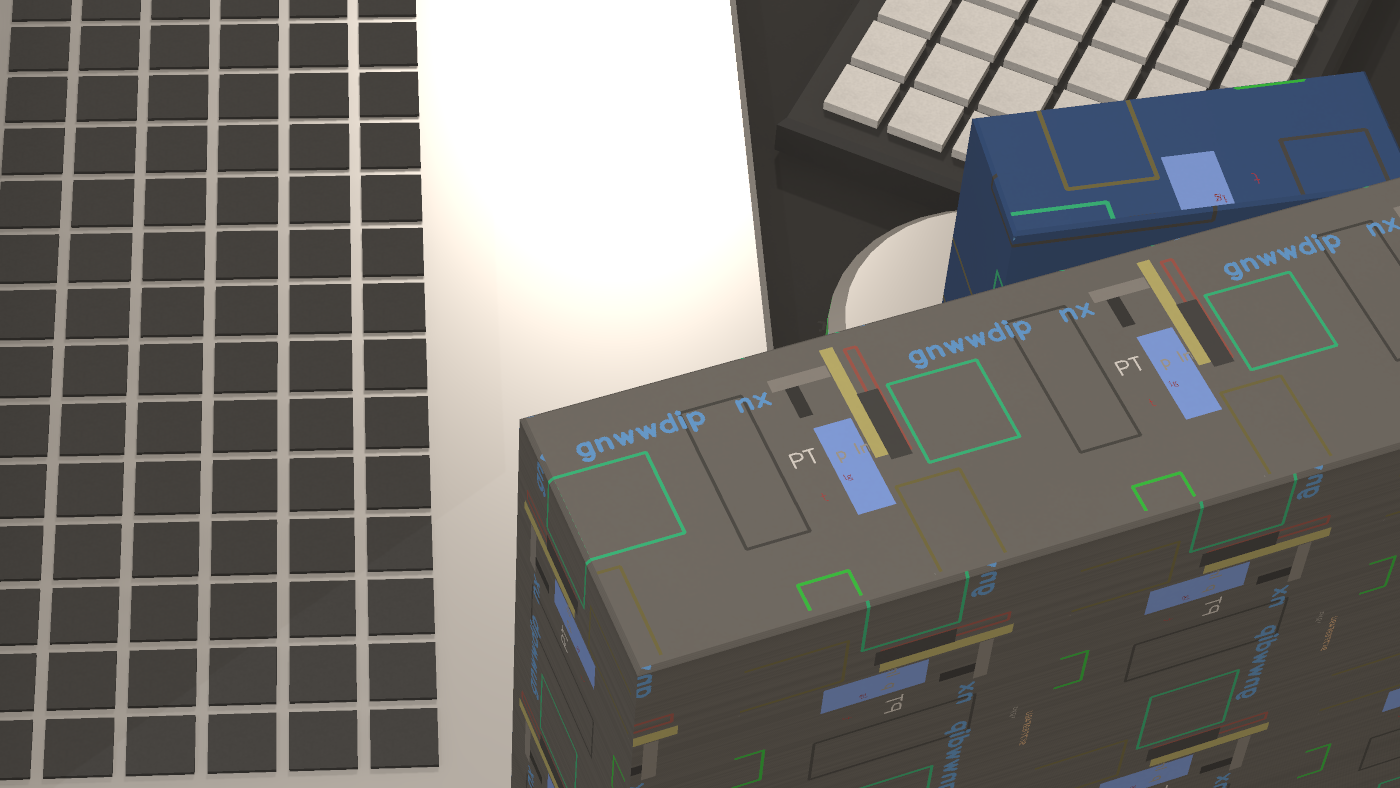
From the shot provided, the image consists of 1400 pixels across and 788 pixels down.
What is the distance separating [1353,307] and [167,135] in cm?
43.7

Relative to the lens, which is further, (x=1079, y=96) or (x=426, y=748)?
(x=1079, y=96)

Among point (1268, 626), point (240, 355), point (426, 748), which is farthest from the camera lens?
point (240, 355)

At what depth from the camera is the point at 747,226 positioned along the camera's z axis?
952 millimetres

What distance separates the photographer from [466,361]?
91.8 cm

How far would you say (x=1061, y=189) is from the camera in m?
0.749

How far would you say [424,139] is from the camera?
966 mm

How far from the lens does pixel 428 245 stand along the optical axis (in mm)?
942

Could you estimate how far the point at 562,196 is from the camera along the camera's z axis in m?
0.956

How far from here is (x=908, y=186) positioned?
971 mm

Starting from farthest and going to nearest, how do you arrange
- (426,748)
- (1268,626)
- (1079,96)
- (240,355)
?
1. (1079,96)
2. (240,355)
3. (426,748)
4. (1268,626)

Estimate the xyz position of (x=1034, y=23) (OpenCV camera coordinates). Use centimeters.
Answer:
(9.4, -10.4, 100.2)

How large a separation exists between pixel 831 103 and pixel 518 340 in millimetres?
118

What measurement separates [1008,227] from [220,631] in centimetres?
23.3

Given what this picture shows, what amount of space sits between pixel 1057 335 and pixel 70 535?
0.351 m

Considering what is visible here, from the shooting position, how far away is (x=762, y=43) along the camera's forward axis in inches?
39.84

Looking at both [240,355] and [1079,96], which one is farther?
[1079,96]

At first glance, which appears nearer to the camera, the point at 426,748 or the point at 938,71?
the point at 426,748

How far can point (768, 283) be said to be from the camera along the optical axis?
0.956m

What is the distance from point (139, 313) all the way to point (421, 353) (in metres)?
0.074

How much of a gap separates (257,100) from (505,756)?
0.724ft

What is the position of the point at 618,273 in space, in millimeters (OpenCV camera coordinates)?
(-21, -32, 940)

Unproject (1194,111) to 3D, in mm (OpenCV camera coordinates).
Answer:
(106, -60, 765)
